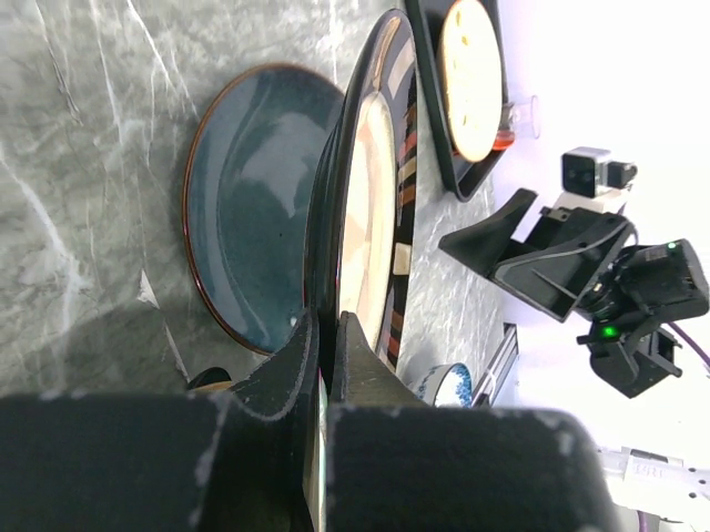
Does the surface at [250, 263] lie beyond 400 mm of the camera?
no

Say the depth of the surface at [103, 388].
approx. 241 mm

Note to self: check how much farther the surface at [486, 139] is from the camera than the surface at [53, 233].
approx. 409 mm

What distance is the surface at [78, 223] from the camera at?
approx. 224 mm

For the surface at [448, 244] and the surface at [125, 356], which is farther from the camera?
the surface at [448, 244]

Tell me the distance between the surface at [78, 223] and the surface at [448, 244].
approx. 299 mm

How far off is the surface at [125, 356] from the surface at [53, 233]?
approx. 79 mm

